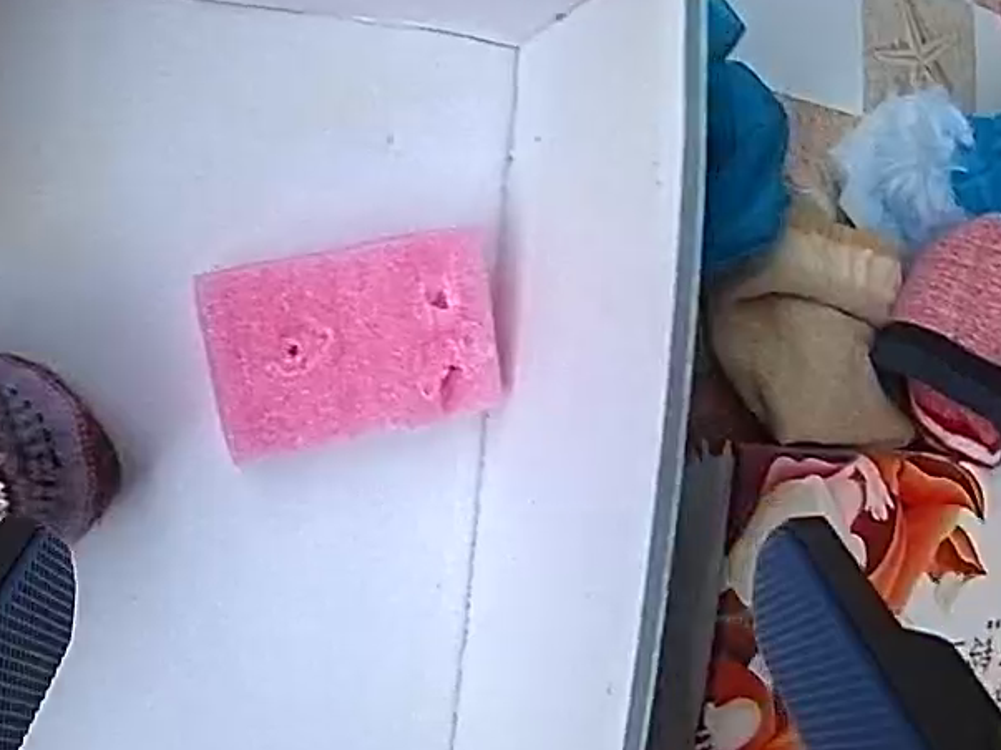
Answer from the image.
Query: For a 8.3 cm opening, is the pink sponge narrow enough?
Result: yes
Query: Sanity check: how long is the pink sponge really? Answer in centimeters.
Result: It's about 7.1 cm long.
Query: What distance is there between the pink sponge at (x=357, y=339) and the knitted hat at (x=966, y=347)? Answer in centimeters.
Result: Just about 16.9 cm.
